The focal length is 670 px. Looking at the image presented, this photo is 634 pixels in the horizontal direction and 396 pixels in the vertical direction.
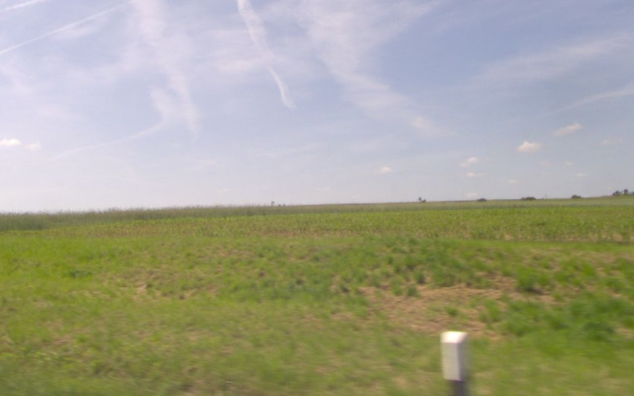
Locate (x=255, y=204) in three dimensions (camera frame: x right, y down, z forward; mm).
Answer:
(-5067, 523, 54202)

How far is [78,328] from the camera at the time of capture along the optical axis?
9.90 m

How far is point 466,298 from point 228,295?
4.95 meters

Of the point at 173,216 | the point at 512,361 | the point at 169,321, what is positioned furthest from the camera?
the point at 173,216

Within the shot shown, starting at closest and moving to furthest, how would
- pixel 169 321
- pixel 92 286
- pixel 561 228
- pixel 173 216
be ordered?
1. pixel 169 321
2. pixel 92 286
3. pixel 561 228
4. pixel 173 216

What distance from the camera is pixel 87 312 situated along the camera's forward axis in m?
11.0

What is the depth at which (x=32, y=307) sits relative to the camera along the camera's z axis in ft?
37.6

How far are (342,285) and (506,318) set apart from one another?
385 cm

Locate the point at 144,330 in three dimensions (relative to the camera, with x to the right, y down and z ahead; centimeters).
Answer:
(-257, 189, 968)

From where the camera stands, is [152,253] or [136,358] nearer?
[136,358]

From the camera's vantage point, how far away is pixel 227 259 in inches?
673

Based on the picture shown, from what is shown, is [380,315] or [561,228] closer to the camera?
[380,315]

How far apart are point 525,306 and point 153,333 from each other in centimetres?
726

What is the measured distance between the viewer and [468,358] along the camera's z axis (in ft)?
25.0

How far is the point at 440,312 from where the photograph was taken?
12.6 metres

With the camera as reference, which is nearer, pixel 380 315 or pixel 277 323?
pixel 277 323

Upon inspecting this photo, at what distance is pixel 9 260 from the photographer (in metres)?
17.9

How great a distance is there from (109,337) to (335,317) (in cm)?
393

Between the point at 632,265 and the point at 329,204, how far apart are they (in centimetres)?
4355

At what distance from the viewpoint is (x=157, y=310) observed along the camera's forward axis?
11642 mm

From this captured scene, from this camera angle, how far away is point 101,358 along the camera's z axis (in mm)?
8079

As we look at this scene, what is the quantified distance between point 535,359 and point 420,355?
1340mm

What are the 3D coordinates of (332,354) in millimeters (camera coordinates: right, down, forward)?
(178, 1824, 7979)
